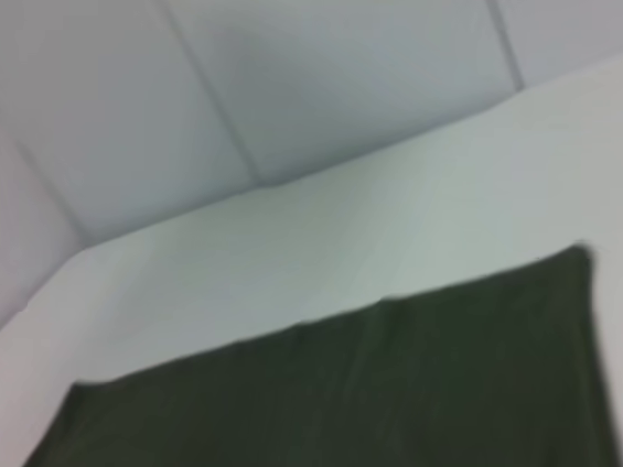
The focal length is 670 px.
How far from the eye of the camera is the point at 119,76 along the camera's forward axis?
97.1cm

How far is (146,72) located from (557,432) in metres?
0.763

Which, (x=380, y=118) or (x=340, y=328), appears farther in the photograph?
(x=380, y=118)

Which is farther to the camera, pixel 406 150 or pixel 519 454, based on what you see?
pixel 406 150

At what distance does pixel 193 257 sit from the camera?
89.8 cm

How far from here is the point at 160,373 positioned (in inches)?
26.17

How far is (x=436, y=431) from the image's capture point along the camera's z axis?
0.432 meters

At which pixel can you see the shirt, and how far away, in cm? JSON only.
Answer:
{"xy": [343, 399], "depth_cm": 50.1}

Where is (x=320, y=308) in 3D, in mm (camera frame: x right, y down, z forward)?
(8, 71, 628)

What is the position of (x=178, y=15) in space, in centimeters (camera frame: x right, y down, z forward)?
(-17.7, -29.0, 89.2)

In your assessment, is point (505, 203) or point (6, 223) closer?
point (505, 203)

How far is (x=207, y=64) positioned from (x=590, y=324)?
2.121 ft

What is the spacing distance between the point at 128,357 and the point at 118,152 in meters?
0.421

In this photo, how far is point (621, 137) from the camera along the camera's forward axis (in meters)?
0.634

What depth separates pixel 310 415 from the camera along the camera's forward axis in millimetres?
504

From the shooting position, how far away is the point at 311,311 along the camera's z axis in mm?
631

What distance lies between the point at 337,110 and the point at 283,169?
0.421 ft

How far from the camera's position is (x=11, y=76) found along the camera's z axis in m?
1.022
